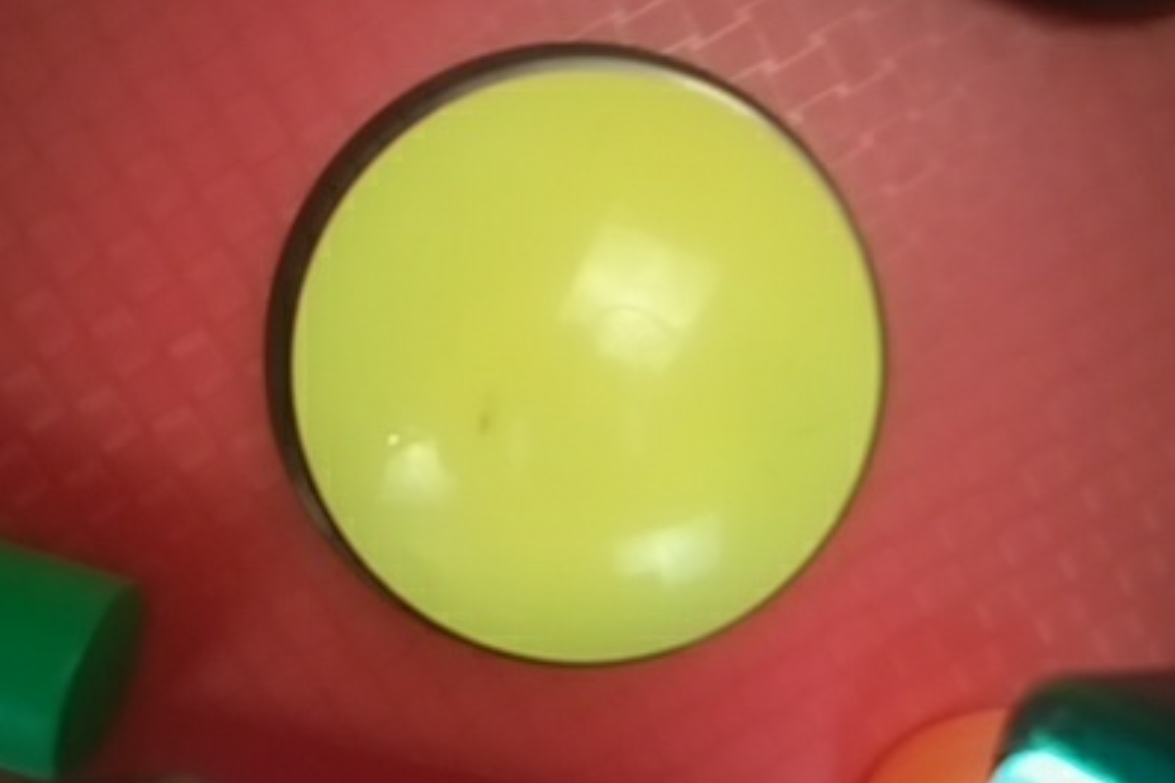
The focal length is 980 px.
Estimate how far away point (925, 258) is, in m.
0.15
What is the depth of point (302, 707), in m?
0.15
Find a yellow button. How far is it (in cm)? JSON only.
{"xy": [583, 353], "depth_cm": 11.1}
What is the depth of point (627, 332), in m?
0.11
